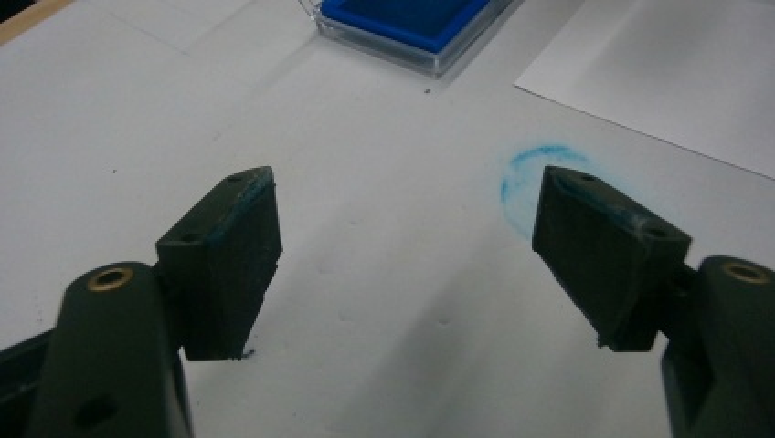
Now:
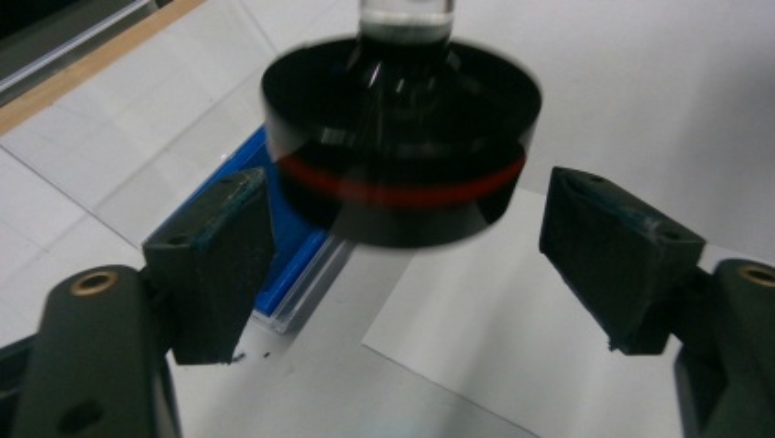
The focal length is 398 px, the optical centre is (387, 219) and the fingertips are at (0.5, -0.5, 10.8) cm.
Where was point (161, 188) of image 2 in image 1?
out of view
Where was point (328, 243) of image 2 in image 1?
[493, 4]
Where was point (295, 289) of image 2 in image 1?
[458, 38]
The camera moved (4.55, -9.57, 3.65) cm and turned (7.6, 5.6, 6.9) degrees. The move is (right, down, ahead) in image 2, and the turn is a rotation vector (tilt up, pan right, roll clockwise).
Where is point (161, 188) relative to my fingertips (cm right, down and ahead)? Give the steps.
Same point in image 1: out of view, so can't triangulate
Depth by eye ≈ 22.9 cm
Right of the camera = (x - centre x) · depth / focal length = (161 - 387) · 22.9 / 398 = -13.0 cm
Down from the camera = (y - centre y) · depth / focal length = (188 - 219) · 22.9 / 398 = -1.8 cm
Offset = (right, down, depth) - fingertips = (-13.0, -1.8, 22.9) - (0.5, -0.5, 10.8) = (-13.5, -1.3, 12.1) cm
Between the fingers? no
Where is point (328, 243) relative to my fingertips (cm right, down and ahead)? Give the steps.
Same point in image 1: (493, 4)
Lens distortion: small
With the camera's turn undone = (493, 4) rotated by (-7.6, -5.6, -6.9) degrees = (426, 63)
Shift in y = 63 - 243 = -180 px
Pixels from centre = 63 - 219 = -156 px
Depth = (focal length · move down - pixels from centre · move ahead) / shift = (398 · (-9.57) - (-156) · 3.65) / (-180) = (-3808.86 - (-569.4)) / (-180) = -3239.46 / (-180) = 18.0 cm
Right of the camera = (x - centre x) · depth / focal length = (328 - 387) · 18.0 / 398 = -2.7 cm
Down from the camera = (y - centre y) · depth / focal length = (243 - 219) · 18.0 / 398 = 1.1 cm
Offset = (right, down, depth) - fingertips = (-2.7, 1.1, 18.0) - (0.5, -0.5, 10.8) = (-3.2, 1.6, 7.2) cm
Between the fingers? no
